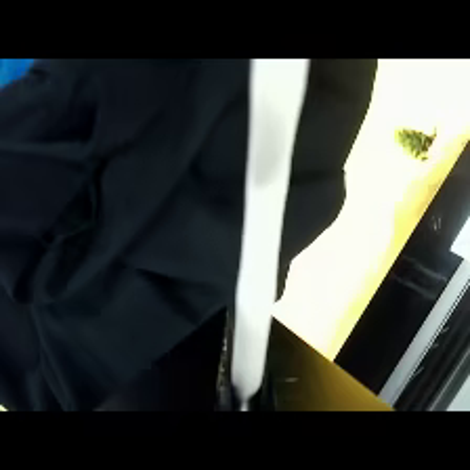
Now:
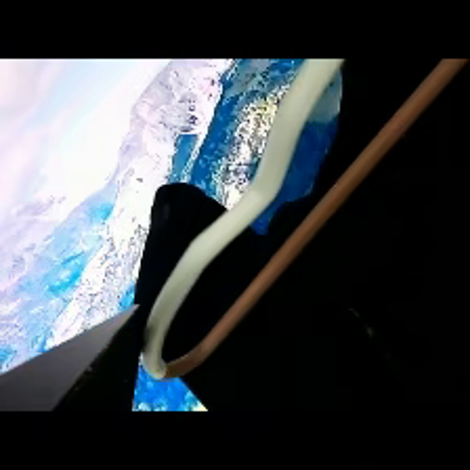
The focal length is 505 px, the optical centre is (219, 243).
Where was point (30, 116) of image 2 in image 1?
out of view
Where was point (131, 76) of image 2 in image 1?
out of view
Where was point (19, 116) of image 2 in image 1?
out of view
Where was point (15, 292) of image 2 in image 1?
out of view
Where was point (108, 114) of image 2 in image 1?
out of view
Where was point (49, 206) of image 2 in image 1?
out of view
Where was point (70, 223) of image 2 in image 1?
out of view
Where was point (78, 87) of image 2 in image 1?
out of view
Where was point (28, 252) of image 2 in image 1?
out of view
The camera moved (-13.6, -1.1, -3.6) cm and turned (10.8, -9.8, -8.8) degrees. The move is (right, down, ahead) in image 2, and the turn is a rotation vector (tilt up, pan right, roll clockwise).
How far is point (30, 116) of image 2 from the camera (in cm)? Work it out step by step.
Same point in image 1: out of view, so can't triangulate
Depth by eye ≈ 55.4 cm
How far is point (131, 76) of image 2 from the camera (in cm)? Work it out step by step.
Same point in image 1: out of view, so can't triangulate
Depth by eye ≈ 52.9 cm
